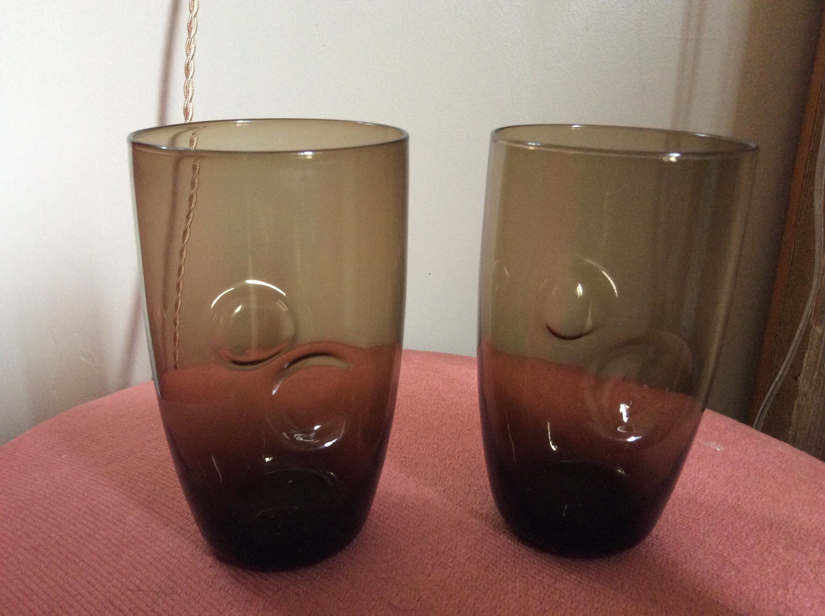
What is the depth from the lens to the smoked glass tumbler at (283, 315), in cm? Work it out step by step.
Edge pixels: (266, 118), (266, 568)
Physical span across the line of sight ≈ 13.9 cm
Span in the image = 568 − 118 = 450 px
Focal length ≈ 760 px
Distance = focal length × physical span / span in the image = 760 × 13.9 / 450 = 23.5 cm
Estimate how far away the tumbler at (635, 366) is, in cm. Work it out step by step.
Edge pixels: (624, 127), (586, 553)
Physical span across the line of sight ≈ 13.6 cm
Span in the image = √((624 − 586)² + (553 − 127)²) = 428 px
Distance = focal length × physical span / span in the image = 760 × 13.6 / 428 = 24.1 cm
